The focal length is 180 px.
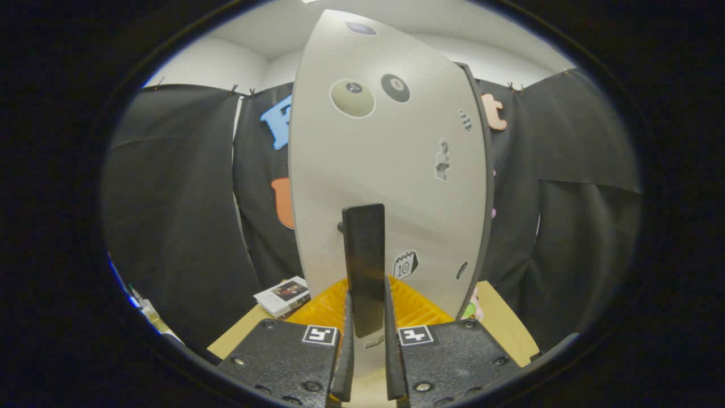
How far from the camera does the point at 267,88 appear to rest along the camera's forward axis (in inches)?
34.38

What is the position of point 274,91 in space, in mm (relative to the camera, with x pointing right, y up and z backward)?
(-627, 883, -855)

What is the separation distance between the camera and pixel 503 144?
0.750 meters

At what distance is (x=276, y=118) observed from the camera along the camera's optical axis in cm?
87.5

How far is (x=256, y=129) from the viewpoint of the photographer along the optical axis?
87.6 cm

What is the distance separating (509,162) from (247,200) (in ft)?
4.938

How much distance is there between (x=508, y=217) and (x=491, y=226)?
0.133 meters

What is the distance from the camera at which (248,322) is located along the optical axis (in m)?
0.467

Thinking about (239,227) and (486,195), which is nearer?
(486,195)

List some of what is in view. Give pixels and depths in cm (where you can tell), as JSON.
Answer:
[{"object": "wooden table", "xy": [504, 326]}, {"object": "black vertical handle", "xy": [363, 255]}, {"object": "white booklet", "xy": [284, 296], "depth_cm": 57.4}]

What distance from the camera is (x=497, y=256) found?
828 millimetres

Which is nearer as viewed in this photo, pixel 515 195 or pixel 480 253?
pixel 480 253

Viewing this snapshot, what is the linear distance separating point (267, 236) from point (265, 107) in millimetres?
928

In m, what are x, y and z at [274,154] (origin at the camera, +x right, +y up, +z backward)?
(-0.517, 0.327, -0.885)

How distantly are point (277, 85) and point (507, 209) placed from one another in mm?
1690

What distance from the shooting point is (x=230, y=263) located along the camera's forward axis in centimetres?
76.6

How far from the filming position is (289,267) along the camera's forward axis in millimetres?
891

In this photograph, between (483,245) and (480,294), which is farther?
(480,294)
